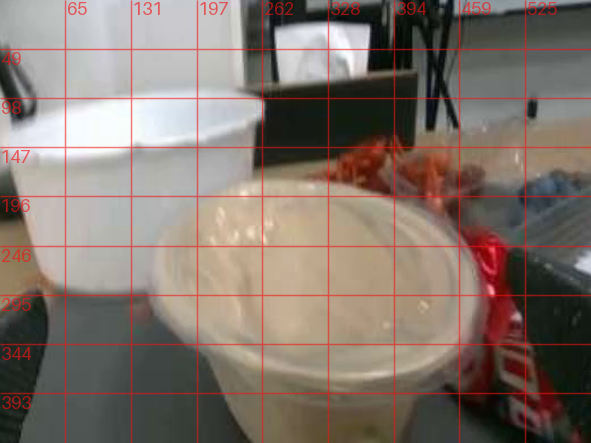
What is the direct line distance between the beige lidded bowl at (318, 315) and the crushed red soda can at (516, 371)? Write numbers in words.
Nine centimetres.
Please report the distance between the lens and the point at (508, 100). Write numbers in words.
Two hundred ninety-three centimetres.
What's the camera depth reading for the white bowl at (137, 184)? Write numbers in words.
Thirty-seven centimetres.
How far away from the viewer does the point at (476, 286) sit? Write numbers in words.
Twenty-three centimetres.
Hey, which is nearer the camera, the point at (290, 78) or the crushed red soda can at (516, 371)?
The crushed red soda can at (516, 371).
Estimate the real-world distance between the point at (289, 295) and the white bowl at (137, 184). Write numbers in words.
Fourteen centimetres.
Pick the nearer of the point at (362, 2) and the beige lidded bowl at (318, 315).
The beige lidded bowl at (318, 315).
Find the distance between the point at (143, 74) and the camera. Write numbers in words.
Seventy-five centimetres.
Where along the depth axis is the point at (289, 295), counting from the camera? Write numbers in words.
Thirty centimetres.
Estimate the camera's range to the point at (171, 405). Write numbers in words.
Twenty-nine centimetres.
